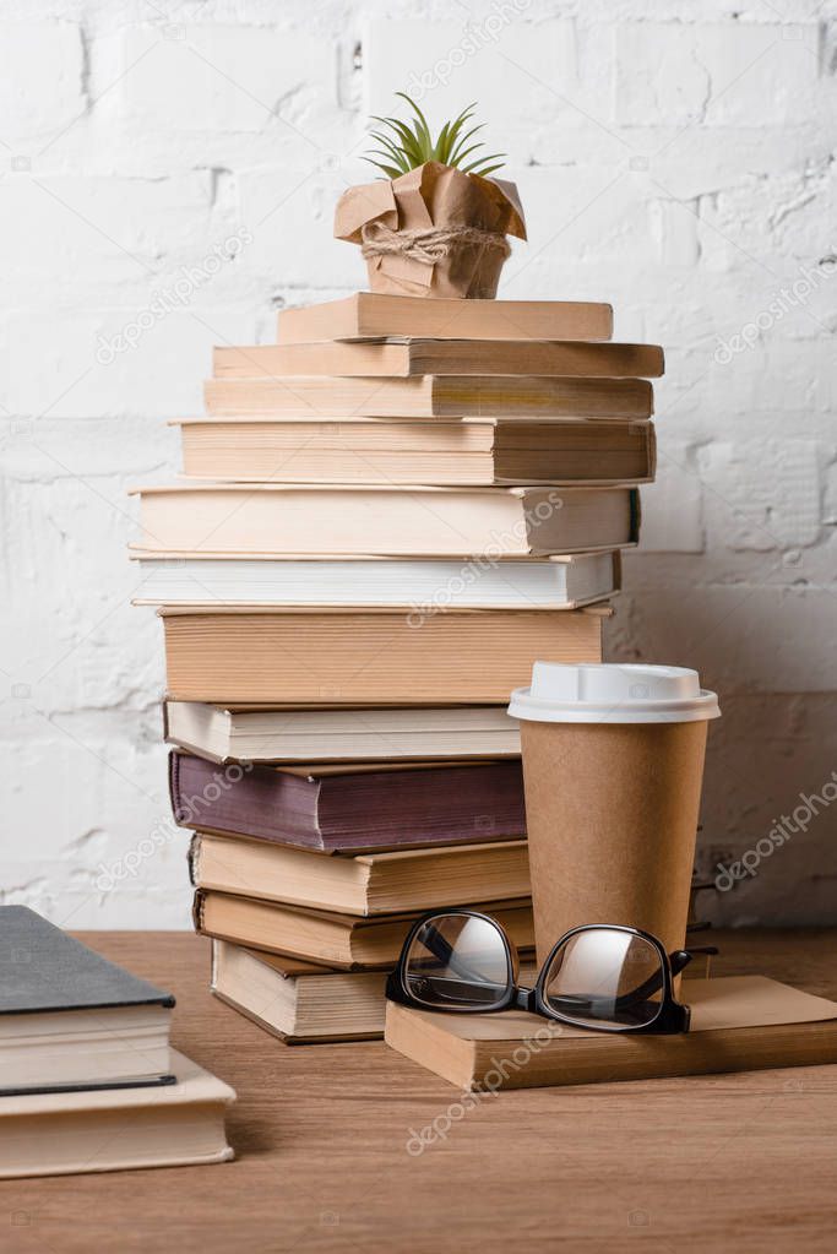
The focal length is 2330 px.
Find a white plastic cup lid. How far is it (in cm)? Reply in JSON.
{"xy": [612, 695], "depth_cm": 100.0}
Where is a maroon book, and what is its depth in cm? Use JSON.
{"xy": [352, 805], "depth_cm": 105.5}
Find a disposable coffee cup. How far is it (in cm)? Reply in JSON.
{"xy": [612, 796], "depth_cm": 100.6}
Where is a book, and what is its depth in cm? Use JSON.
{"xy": [384, 521], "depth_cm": 107.6}
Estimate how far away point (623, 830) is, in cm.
100.9
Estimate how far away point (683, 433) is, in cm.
133.2
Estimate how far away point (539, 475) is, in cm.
108.2
